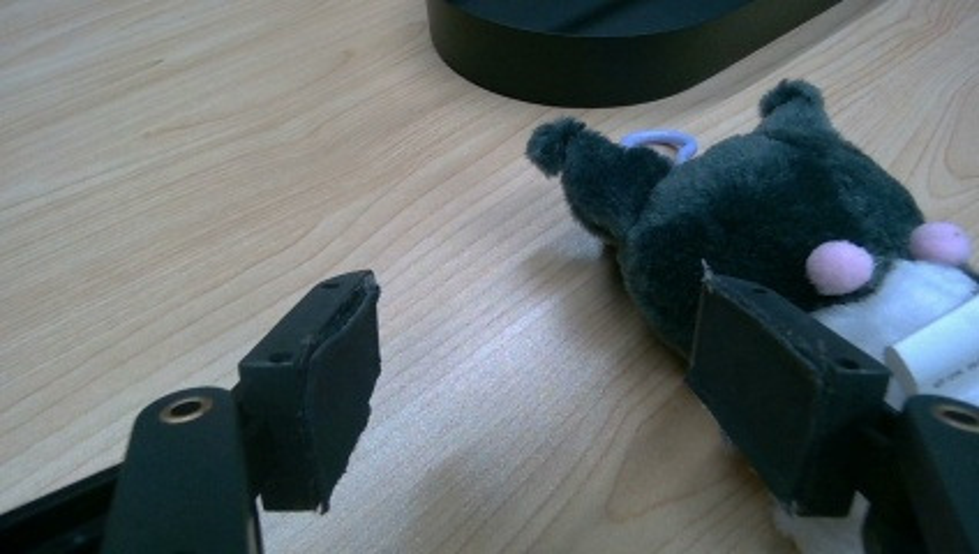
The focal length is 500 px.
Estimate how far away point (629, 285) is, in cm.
12.8
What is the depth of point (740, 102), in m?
0.20
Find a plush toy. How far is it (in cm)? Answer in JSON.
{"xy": [779, 211], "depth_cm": 10.7}
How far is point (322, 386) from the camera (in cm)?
7.5
